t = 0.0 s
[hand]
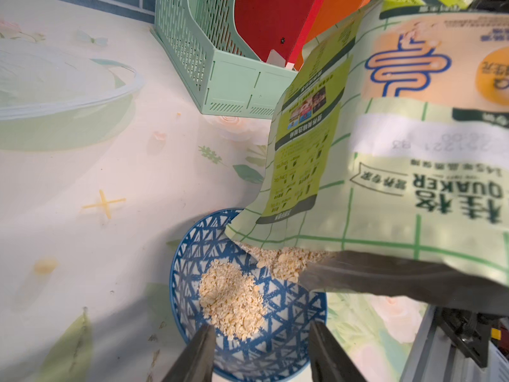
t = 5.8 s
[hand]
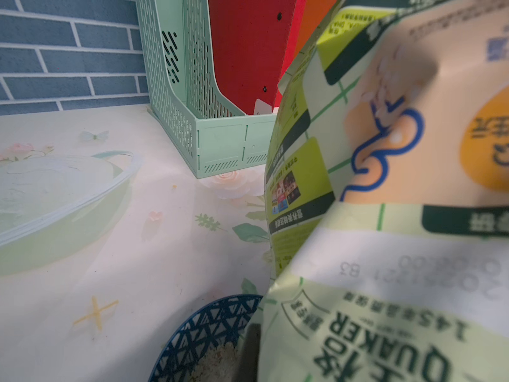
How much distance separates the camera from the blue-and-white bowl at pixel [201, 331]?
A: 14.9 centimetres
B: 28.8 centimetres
A
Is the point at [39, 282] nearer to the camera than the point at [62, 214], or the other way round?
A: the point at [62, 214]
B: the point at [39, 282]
B
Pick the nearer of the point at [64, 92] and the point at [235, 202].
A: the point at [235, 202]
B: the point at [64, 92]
A
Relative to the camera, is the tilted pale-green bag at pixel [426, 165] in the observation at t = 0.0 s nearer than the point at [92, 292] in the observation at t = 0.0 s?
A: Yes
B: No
A
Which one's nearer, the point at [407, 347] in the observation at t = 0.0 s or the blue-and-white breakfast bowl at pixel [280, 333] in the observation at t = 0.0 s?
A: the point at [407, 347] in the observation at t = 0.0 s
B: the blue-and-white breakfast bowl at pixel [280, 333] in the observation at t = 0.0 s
B
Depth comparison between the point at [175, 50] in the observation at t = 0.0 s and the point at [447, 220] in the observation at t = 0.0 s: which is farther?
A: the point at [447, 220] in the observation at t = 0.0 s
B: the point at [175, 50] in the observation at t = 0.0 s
B
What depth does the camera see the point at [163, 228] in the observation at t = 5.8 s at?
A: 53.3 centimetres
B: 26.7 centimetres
B
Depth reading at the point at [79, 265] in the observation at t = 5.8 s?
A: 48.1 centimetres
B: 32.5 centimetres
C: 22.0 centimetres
C
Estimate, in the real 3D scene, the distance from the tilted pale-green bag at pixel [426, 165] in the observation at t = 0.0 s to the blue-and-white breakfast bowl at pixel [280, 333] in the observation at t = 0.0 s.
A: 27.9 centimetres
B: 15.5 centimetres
B
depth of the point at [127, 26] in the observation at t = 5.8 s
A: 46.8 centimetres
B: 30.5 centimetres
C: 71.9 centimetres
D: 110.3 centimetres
A
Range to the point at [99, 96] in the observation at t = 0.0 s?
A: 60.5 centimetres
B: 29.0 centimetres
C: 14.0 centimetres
B
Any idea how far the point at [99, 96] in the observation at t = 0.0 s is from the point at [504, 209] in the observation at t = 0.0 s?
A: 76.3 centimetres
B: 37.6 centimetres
B
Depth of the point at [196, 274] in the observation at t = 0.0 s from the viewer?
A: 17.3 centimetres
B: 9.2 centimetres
A
